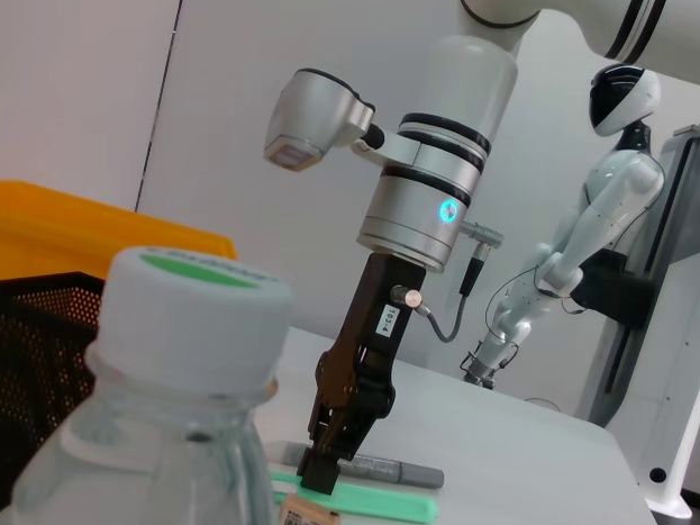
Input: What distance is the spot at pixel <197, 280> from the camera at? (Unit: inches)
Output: Roughly 4.3 in.
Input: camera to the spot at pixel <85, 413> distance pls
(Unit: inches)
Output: Roughly 4.6 in.
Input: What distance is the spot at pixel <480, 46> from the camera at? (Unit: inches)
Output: Roughly 16.3 in.
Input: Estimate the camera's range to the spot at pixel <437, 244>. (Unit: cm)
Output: Roughly 41.0 cm.
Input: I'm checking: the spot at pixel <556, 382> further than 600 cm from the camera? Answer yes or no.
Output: No.
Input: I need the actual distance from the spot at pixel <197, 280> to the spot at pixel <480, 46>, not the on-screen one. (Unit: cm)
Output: Roughly 34.8 cm.
